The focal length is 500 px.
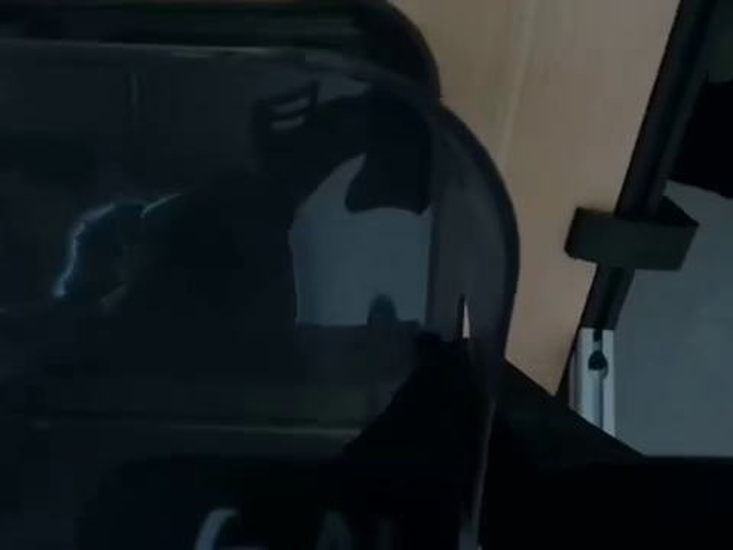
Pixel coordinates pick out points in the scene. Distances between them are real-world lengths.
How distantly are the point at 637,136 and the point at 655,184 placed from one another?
0.02 meters

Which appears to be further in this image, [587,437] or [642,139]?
[642,139]

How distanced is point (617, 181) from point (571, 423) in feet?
0.62

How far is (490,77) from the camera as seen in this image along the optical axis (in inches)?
8.22

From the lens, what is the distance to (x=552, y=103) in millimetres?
209

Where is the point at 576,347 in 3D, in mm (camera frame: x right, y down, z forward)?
(117, 40, 263)

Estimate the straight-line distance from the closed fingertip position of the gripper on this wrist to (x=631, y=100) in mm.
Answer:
165

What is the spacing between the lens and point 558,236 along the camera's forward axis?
23.7cm

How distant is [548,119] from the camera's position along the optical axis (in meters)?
0.21

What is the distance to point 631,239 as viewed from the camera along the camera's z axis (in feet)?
0.73

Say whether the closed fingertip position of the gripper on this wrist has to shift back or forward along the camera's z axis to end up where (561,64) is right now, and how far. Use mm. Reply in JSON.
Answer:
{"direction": "forward", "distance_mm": 94}

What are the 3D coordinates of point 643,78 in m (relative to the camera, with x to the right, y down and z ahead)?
(0.118, -0.084, 0.199)

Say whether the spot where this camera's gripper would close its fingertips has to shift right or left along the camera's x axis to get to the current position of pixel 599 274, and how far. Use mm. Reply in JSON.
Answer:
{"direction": "right", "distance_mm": 97}

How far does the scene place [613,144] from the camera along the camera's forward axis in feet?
0.70

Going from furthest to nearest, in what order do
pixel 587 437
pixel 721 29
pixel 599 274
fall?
pixel 599 274 → pixel 721 29 → pixel 587 437

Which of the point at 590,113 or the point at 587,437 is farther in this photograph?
the point at 590,113

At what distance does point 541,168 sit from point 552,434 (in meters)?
0.18

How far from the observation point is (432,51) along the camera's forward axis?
20.5 cm

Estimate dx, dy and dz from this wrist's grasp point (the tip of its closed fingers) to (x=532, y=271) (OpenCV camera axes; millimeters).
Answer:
(64, -22, 140)

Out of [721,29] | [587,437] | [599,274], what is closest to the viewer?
[587,437]

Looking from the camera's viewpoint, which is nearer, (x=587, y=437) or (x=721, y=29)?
(x=587, y=437)

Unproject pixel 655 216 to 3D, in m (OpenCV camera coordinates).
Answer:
(0.138, -0.028, 0.223)

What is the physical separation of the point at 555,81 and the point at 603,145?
0.04m

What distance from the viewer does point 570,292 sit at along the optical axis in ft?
0.82

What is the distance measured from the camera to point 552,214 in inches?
9.16

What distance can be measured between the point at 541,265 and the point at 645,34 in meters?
0.11
